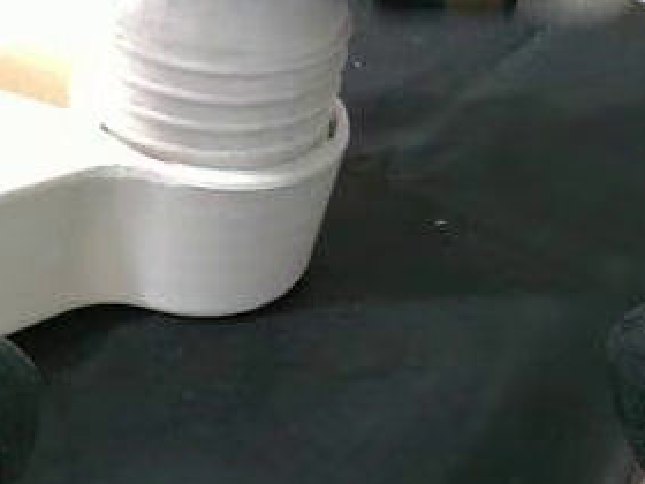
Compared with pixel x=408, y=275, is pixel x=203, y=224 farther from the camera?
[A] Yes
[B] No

[B]

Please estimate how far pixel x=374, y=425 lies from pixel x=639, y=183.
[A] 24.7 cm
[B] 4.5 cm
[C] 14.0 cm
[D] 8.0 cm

[C]

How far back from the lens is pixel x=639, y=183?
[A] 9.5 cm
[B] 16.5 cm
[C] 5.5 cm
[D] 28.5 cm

[D]

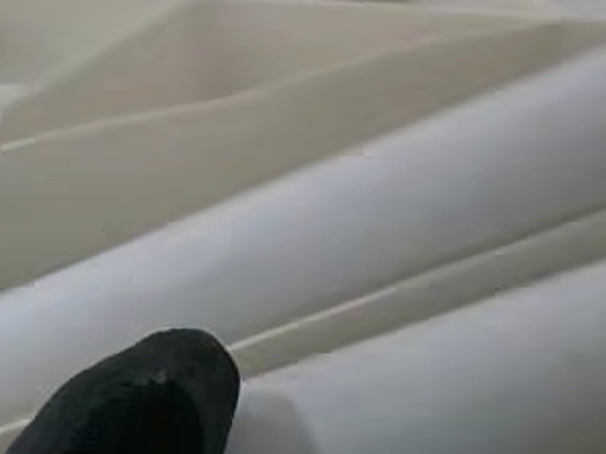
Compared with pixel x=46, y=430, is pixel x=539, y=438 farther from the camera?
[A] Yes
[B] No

[A]

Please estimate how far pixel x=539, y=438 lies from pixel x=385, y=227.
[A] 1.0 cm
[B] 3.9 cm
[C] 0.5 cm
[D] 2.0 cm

[B]

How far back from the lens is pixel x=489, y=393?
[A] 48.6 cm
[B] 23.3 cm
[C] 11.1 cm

[C]

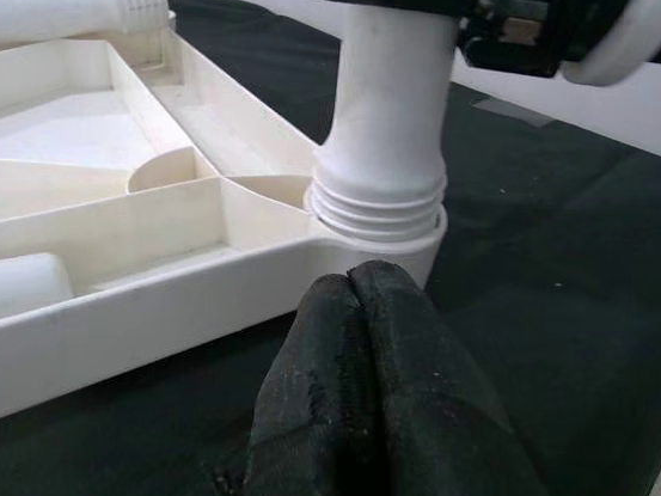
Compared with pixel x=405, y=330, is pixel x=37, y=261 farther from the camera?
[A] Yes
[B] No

[A]

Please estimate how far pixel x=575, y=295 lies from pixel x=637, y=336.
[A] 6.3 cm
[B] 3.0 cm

[B]

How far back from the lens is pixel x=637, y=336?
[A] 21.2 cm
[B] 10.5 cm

[A]

